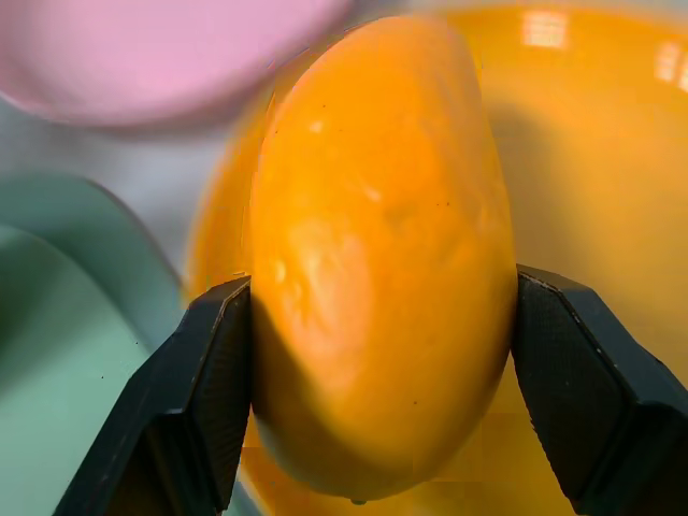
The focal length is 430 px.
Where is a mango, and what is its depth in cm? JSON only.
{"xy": [383, 262], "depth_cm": 7.0}
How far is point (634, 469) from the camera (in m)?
0.06
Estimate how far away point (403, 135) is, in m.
0.07
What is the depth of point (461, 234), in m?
0.07
